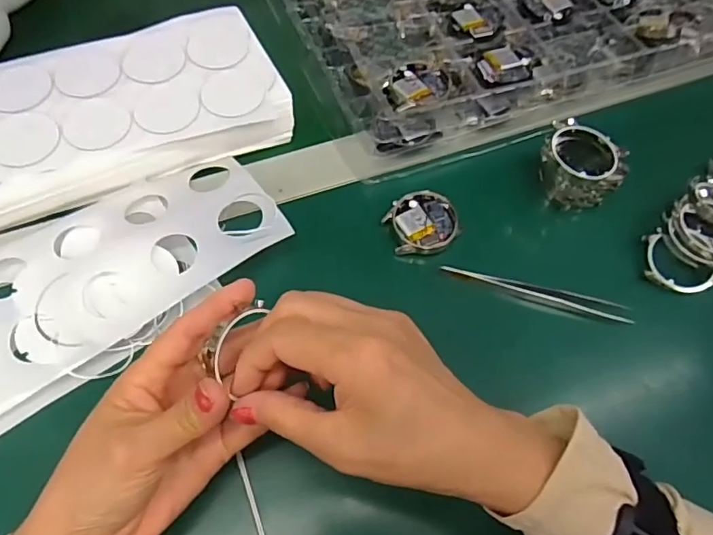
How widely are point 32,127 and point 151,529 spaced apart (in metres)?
0.269

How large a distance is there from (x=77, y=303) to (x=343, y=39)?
0.281m

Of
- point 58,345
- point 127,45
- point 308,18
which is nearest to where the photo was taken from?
point 58,345

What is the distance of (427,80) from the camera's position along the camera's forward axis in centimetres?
40.3

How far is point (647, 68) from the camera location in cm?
42.4

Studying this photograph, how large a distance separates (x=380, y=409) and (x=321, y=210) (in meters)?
0.216

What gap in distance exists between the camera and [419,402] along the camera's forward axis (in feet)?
0.707

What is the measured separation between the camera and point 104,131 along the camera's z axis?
35.9cm

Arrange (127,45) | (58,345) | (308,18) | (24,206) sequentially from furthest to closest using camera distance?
(308,18) > (127,45) > (24,206) > (58,345)

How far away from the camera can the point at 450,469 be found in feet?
0.719

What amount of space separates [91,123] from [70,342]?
14.9 centimetres

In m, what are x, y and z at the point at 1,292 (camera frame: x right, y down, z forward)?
(-0.217, 0.016, 0.325)

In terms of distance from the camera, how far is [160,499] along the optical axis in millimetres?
249

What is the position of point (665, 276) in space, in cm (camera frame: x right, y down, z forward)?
(20.8, 0.6, 35.8)

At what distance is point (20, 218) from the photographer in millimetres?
343

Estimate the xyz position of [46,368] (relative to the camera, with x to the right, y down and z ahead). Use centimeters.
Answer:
(-17.9, 5.9, 30.5)

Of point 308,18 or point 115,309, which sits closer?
point 115,309

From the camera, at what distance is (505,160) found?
0.396 m

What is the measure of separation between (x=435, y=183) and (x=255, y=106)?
14.4cm

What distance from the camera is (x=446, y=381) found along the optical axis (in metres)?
0.228

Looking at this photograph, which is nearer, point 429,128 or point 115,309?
point 115,309

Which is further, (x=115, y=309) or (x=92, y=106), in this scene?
(x=92, y=106)

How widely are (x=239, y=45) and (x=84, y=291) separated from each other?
20.9 centimetres
